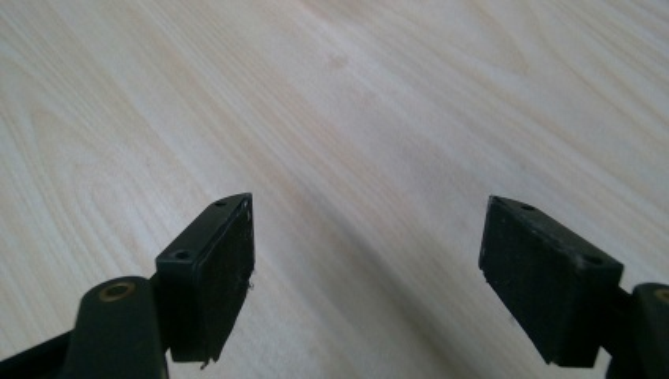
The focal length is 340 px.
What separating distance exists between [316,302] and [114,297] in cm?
7.8

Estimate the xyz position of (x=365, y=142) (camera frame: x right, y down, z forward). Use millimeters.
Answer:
(13, -19, 139)

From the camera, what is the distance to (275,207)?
13.8cm

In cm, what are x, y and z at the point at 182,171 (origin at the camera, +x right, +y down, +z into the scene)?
(-6.4, -0.8, 14.5)

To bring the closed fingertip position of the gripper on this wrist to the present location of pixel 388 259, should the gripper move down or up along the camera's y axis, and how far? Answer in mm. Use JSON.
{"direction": "down", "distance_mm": 18}

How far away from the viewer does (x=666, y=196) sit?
0.12 metres

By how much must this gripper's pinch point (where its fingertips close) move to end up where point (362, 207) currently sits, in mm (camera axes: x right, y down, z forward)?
(2, -2, 21)

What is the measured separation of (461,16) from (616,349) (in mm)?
134

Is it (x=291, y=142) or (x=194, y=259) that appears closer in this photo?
(x=194, y=259)

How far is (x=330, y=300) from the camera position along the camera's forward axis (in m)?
0.13

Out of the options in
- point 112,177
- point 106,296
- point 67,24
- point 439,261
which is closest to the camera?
point 106,296

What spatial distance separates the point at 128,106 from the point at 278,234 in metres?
0.09

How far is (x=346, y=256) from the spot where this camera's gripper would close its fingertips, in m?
0.03

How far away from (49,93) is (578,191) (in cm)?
23.4

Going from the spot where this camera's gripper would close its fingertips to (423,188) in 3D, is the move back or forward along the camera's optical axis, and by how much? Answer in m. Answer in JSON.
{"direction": "forward", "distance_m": 0.020}

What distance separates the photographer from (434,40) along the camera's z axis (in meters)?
0.15

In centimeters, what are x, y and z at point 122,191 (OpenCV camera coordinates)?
(-9.1, 0.1, 14.6)

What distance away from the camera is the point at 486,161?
132 mm

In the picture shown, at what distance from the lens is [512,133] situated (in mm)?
134

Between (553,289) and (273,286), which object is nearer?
(553,289)

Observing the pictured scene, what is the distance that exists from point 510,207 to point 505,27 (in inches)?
3.87

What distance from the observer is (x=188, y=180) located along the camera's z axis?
0.473 ft

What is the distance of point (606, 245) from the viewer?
0.12 metres

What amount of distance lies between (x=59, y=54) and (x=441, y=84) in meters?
0.18

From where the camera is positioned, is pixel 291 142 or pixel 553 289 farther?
pixel 291 142

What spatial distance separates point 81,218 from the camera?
14.6 centimetres

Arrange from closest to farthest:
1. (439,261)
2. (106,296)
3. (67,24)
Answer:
1. (106,296)
2. (439,261)
3. (67,24)
